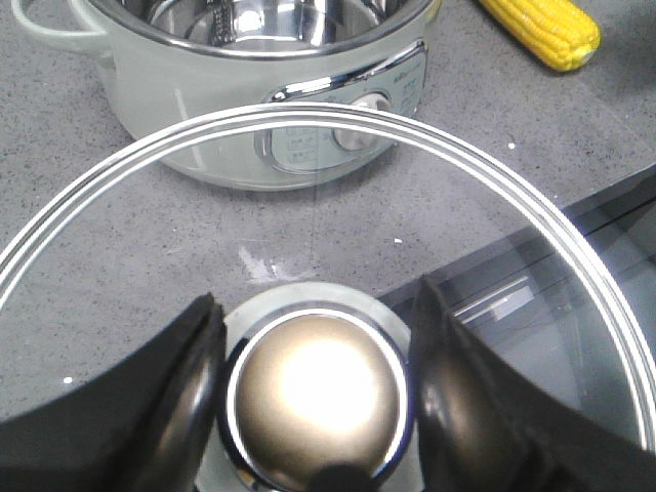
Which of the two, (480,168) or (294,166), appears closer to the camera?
(480,168)

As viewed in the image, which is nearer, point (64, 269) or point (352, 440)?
point (352, 440)

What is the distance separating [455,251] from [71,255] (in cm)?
26.5

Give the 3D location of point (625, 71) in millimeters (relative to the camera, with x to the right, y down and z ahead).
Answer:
(284, -145, 485)

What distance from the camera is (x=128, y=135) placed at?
0.40 metres

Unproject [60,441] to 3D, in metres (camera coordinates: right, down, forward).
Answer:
(-0.034, 0.028, 0.064)

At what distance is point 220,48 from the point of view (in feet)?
0.84

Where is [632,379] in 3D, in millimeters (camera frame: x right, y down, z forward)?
(95, 49, 159)

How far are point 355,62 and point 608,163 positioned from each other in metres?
0.26

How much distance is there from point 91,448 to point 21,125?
40.9 centimetres

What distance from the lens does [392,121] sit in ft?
0.61

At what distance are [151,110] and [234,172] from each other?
62 mm

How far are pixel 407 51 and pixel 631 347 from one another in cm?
20.2

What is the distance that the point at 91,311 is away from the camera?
0.32m

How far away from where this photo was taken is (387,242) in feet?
1.19

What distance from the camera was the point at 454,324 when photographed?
0.341 ft

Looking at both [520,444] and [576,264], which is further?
[576,264]

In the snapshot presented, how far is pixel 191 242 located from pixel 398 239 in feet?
0.48

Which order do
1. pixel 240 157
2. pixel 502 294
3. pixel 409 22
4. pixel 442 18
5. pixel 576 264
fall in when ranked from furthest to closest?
pixel 442 18
pixel 502 294
pixel 240 157
pixel 409 22
pixel 576 264

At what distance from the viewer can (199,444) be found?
0.10 meters

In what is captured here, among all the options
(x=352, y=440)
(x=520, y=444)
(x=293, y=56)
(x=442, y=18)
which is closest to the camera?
(x=520, y=444)

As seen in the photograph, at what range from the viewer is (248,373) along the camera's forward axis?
0.352 feet

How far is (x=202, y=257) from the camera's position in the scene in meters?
0.34
